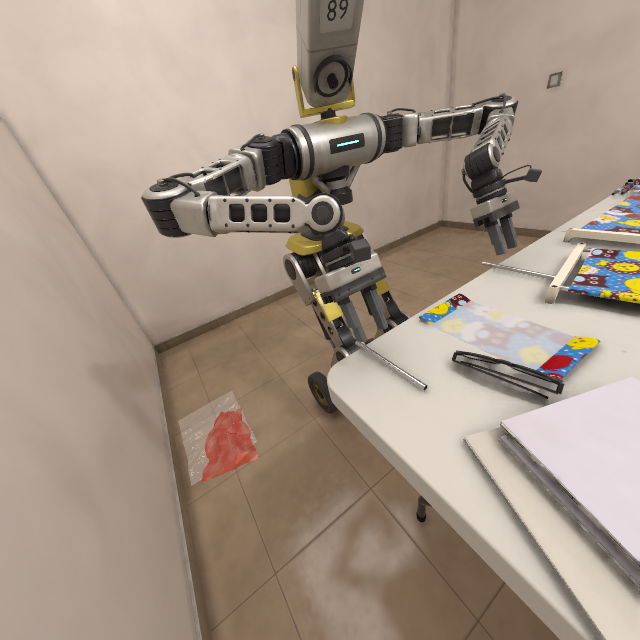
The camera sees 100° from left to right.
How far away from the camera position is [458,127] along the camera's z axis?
2.584ft

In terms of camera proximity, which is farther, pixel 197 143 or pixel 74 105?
pixel 197 143

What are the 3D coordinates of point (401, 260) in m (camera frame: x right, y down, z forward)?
(0.824, -0.601, 2.695)

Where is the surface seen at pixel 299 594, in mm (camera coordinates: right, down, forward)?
(-61, 814, 791)

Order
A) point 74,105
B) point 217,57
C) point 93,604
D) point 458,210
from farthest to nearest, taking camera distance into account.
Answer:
point 458,210 > point 217,57 > point 74,105 > point 93,604

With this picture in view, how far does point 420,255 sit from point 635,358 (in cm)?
248.5

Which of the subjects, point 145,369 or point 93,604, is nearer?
point 93,604

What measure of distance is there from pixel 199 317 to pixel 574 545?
7.367 feet

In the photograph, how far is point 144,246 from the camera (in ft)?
5.780

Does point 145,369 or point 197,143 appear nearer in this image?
point 145,369

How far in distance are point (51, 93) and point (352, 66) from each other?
1656 mm

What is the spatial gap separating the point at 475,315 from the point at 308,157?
21.61 inches

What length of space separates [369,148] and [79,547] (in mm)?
1115

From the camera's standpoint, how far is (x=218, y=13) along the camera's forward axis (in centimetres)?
154.6

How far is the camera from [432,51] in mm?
2388

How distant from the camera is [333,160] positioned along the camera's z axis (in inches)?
28.53

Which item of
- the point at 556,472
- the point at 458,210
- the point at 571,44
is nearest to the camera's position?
the point at 556,472

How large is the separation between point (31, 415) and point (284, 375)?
112.9 cm

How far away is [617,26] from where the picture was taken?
1.721 m

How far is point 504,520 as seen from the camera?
268 millimetres

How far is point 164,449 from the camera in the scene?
3.818 feet

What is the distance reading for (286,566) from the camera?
850mm

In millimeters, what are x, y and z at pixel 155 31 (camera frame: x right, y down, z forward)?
(-887, -1556, 1438)
